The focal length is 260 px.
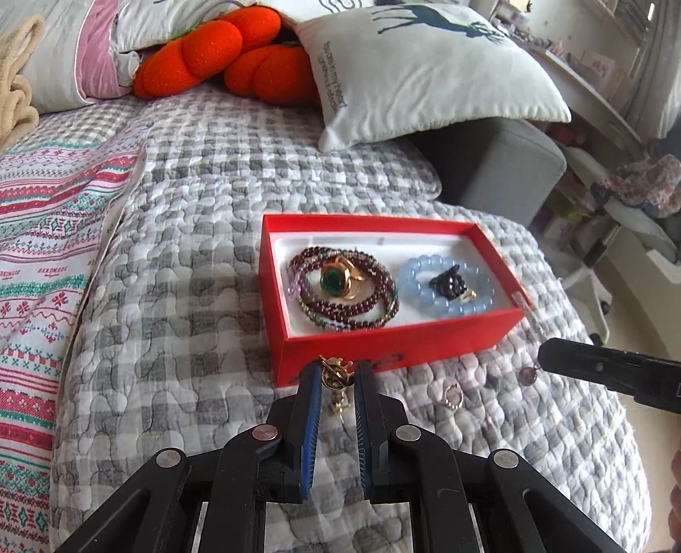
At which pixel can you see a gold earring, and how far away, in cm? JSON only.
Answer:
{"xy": [334, 376], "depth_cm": 12.5}

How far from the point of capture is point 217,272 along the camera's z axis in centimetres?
22.3

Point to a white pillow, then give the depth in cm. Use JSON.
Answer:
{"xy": [425, 72], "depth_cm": 34.8}

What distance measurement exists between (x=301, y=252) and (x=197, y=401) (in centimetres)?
11.6

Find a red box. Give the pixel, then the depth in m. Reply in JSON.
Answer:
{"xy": [383, 345], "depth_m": 0.169}

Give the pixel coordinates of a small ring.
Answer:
(452,395)

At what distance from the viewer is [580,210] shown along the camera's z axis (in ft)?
3.513

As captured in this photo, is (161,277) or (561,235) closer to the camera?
(161,277)

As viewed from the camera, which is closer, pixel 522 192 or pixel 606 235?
pixel 522 192

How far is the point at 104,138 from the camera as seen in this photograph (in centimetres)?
41.3

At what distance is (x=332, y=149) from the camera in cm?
42.2

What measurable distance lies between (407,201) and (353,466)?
0.301 meters

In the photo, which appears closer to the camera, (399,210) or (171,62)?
(399,210)

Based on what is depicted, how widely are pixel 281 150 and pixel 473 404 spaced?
37.8 centimetres

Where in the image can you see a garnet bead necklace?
(375, 306)

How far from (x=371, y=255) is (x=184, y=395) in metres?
0.156

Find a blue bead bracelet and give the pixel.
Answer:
(442, 297)

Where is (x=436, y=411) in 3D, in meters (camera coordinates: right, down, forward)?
(0.064, 0.084, 0.193)

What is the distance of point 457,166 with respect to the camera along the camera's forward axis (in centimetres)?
43.2

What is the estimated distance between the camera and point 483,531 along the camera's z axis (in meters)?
0.052

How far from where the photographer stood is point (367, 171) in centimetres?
41.6

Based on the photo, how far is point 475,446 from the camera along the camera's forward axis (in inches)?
7.03

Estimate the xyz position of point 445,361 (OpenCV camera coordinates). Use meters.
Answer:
(0.079, 0.057, 0.222)
